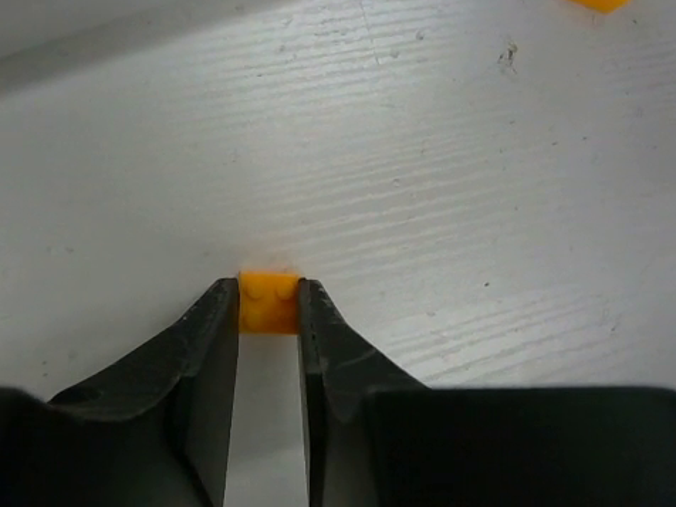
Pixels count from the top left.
Q1. depth of the tabletop at (480, 209)
1) 103 mm
2) 166 mm
3) 64 mm
A1. 2)

Q2. Kindly provide the distance between the orange brick at (269, 304) and the tabletop at (480, 209).
1) 36 mm
2) 68 mm
A2. 2)

Q3. camera to the orange brick at (269, 304) distance pls
1) 102 mm
2) 151 mm
A3. 2)

